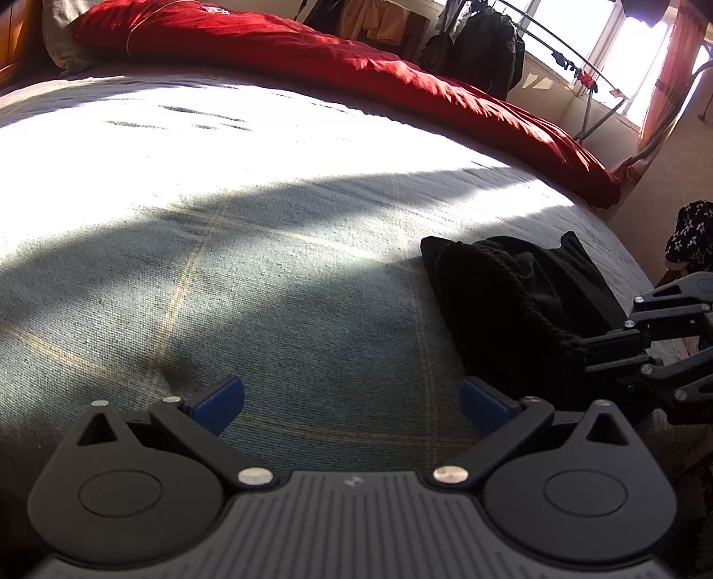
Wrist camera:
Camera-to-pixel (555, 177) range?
~84.1 centimeters.
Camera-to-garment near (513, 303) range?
~18.6 centimeters.
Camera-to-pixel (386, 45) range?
~142.8 centimeters.
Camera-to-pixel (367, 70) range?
~61.8 centimeters.
